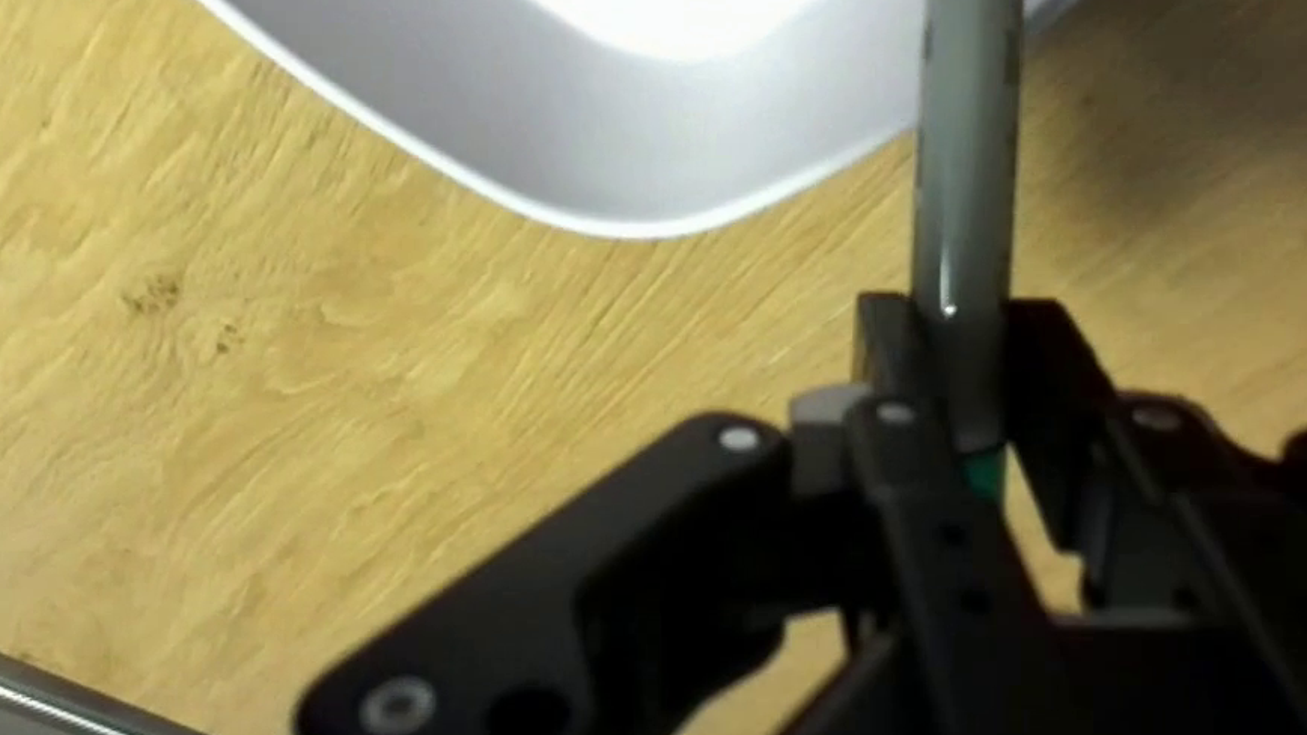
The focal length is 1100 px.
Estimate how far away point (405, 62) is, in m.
0.231
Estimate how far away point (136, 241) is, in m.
0.342
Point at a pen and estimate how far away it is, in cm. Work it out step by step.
Position in the image: (971, 128)
Edge pixels: (917, 142), (1017, 147)
Apparent size = √((1017 − 917)² + (147 − 142)²) = 100 px
Real size ≈ 1.4 cm
Depth = focal length × real size ÷ apparent size = 1100 × 1.4 ÷ 100 = 15.4 cm
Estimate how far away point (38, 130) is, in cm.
31.6
